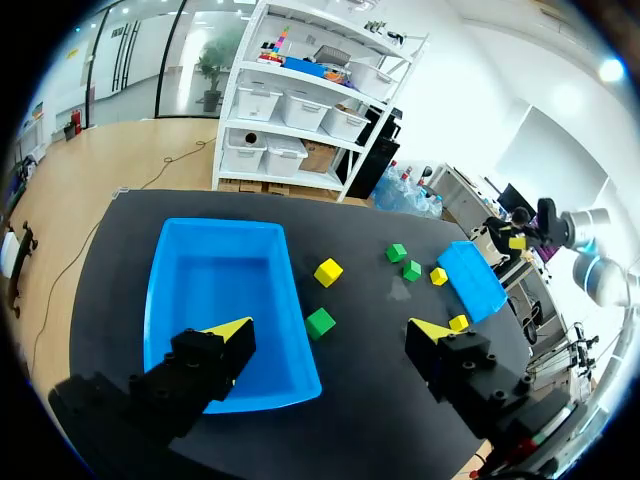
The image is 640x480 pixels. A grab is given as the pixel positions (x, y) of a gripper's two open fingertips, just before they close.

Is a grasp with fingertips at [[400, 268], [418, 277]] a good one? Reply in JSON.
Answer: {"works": true}

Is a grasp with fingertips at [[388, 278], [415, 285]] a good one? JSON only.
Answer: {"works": false, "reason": "misses"}

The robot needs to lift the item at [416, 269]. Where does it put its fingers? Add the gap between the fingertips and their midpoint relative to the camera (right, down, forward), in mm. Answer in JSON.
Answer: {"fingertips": [[400, 265], [418, 280]], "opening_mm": 56, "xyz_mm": [178, 64, 443]}

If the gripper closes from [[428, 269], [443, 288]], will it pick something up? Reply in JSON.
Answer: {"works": true}

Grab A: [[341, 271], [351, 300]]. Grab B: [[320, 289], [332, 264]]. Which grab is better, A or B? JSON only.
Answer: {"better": "B", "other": "slips"}

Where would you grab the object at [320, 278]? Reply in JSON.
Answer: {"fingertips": [[314, 265], [338, 286]]}

